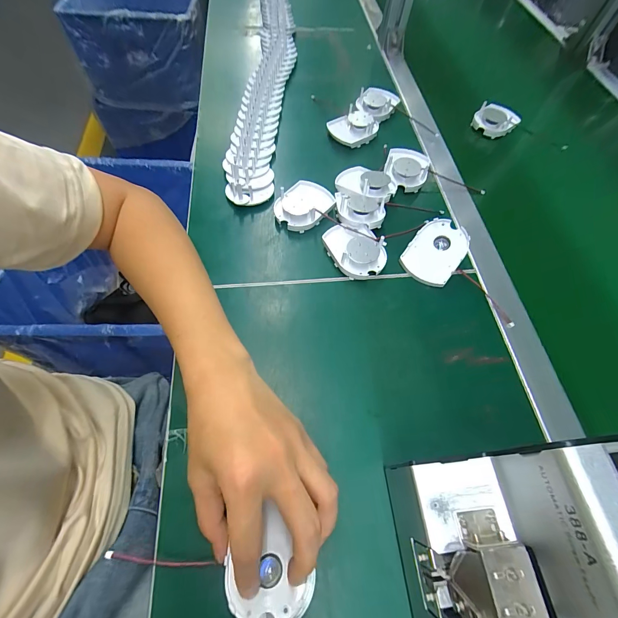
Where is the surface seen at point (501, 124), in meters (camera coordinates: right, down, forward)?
(0.308, -0.295, 0.514)

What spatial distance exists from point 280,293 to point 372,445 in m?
0.184

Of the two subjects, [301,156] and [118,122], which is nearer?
[301,156]

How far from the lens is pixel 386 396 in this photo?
319mm

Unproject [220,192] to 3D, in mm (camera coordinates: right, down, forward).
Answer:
(-121, -158, 436)

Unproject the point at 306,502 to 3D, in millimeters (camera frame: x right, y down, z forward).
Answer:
(-2, 123, 203)

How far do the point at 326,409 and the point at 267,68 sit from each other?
0.549 metres

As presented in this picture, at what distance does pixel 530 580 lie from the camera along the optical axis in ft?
0.546

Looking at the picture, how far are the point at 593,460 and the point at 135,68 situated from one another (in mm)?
1475

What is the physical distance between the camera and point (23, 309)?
58.2 centimetres

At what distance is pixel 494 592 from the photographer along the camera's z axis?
0.166 m

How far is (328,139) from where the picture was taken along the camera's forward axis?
503 mm

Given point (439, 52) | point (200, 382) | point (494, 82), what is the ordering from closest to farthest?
point (200, 382) → point (439, 52) → point (494, 82)

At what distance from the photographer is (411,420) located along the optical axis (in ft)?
1.016

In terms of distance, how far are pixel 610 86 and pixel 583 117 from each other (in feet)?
0.266

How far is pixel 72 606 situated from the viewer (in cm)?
29.2

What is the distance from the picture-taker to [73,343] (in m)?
0.526

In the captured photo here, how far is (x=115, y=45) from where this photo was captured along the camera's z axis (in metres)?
1.023

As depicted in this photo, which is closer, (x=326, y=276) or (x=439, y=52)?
(x=326, y=276)

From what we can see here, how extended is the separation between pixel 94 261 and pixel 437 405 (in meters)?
0.831

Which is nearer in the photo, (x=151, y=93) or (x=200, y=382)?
(x=200, y=382)

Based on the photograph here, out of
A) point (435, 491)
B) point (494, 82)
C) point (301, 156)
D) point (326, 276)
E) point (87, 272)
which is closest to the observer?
point (435, 491)

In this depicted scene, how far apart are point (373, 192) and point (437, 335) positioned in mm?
205
